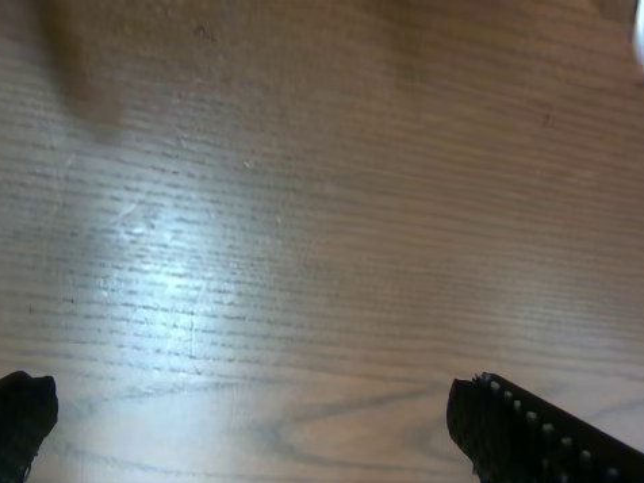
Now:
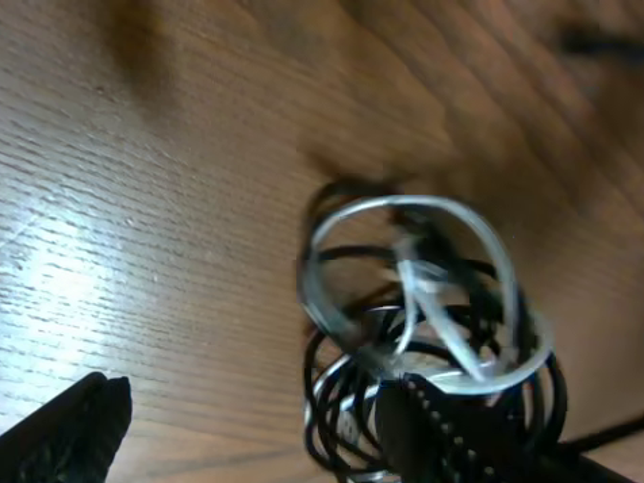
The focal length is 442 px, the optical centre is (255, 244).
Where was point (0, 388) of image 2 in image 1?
[152, 345]
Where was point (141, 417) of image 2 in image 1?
[283, 362]
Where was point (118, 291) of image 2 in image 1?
[244, 238]
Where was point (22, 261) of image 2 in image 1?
[153, 220]
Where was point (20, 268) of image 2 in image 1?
[153, 227]
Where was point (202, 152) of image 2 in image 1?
[308, 77]
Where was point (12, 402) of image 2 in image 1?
[164, 357]
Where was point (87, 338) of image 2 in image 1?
[221, 289]
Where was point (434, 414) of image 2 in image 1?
on the gripper
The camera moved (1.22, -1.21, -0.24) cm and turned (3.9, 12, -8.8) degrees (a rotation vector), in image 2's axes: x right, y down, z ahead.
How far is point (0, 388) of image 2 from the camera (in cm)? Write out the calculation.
Same point in image 1: (152, 345)
Lens distortion: small
Corrected for the turn = (152, 345) rotated by (-3.9, -12, 8.8) degrees = (26, 360)
Disparity in y = 360 − 388 = -28 px
Pixels from centre = 360 − 244 = 116 px
Depth = (focal length × move down − pixels from centre × move ahead) / disparity = (442 × (-1.21) − 116 × (-0.24)) / (-28) = (-534.82 − (-27.84)) / (-28) = -506.98 / (-28) = 18.1 cm
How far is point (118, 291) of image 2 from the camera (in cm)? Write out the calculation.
Same point in image 1: (244, 238)
Lens distortion: small
Corrected for the turn = (244, 238) rotated by (-3.9, -12, 8.8) degrees = (148, 259)
Disparity in y = 259 − 291 = -32 px
Pixels from centre = 259 − 244 = 15 px
Depth = (focal length × move down − pixels from centre × move ahead) / disparity = (442 × (-1.21) − 15 × (-0.24)) / (-32) = (-534.82 − (-3.6)) / (-32) = -531.22 / (-32) = 16.6 cm
